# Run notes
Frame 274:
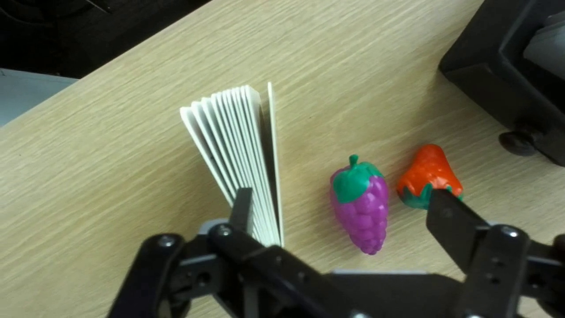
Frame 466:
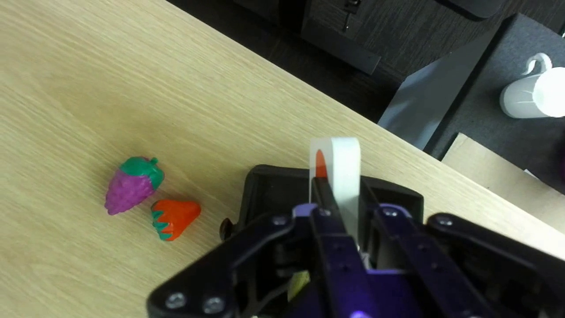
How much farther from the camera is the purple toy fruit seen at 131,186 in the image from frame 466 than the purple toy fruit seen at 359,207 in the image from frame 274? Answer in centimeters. 9.7
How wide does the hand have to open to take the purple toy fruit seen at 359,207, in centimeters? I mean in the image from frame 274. 3.9
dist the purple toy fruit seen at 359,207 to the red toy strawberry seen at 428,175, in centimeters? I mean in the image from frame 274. 5.6
